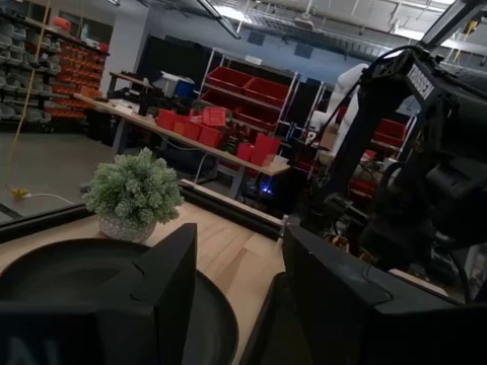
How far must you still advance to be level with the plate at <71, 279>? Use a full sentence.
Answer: Along the tool axis, the plate at <71, 279> sits beyond the tool tip by 0.232 m.
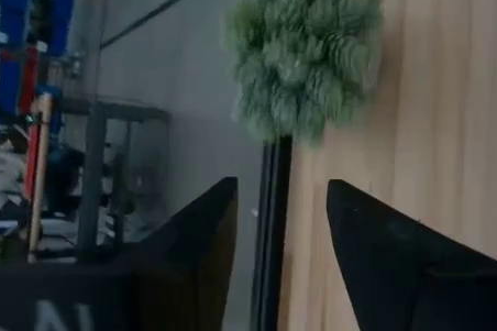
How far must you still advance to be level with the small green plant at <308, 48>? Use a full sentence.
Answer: Along the tool axis, the small green plant at <308, 48> sits beyond the tool tip by 0.161 m.
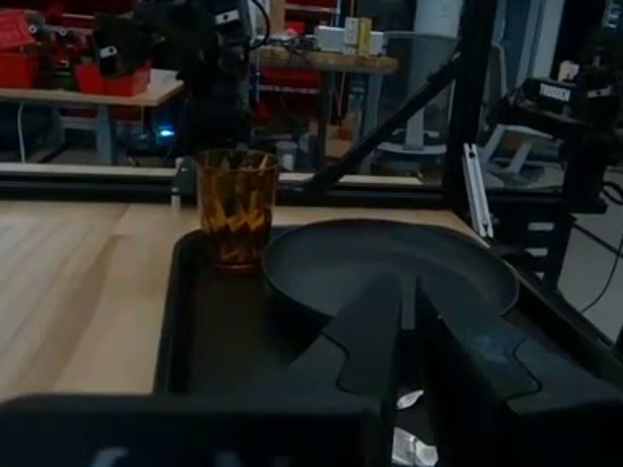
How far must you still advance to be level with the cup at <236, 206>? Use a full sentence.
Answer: Along the tool axis, the cup at <236, 206> sits beyond the tool tip by 0.406 m.
